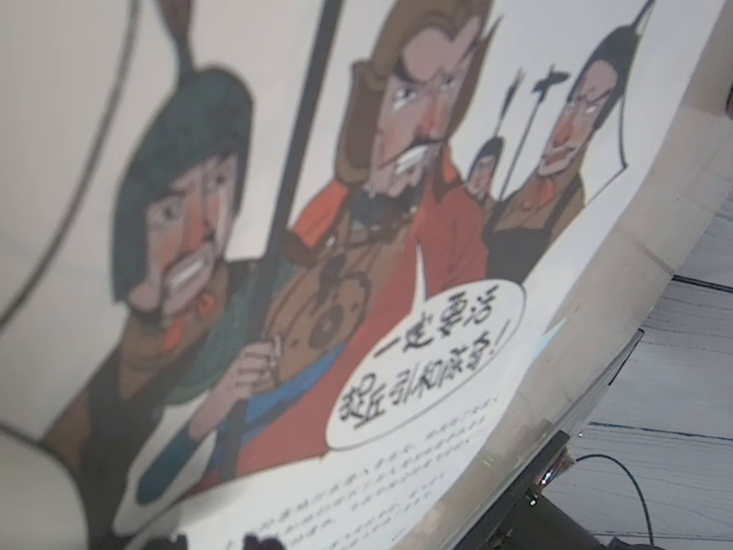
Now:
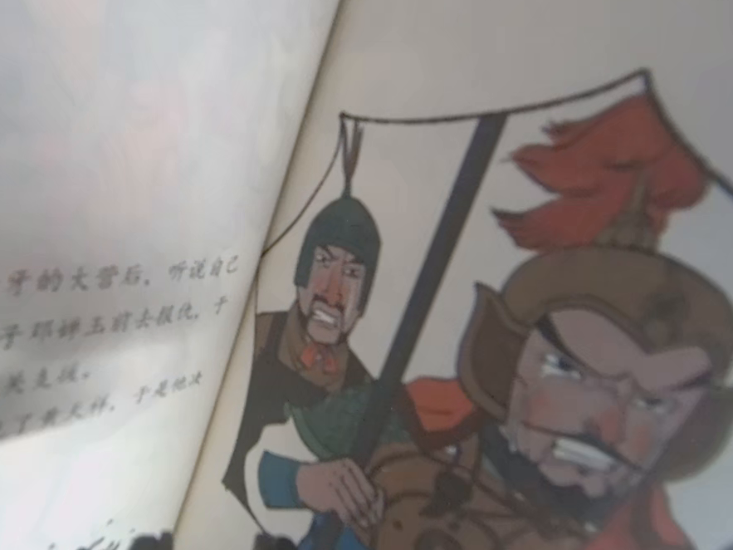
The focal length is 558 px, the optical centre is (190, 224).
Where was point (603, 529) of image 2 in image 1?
moved
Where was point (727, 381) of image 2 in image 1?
moved
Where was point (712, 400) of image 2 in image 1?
moved
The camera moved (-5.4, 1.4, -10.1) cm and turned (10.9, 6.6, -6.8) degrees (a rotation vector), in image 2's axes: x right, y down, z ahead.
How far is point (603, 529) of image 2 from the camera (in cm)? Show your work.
In image 1: it moved, so can't triangulate
Depth by eye ≈ 9.0 cm
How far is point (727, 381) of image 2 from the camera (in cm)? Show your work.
In image 1: it moved, so can't triangulate
Depth by eye ≈ 7.8 cm
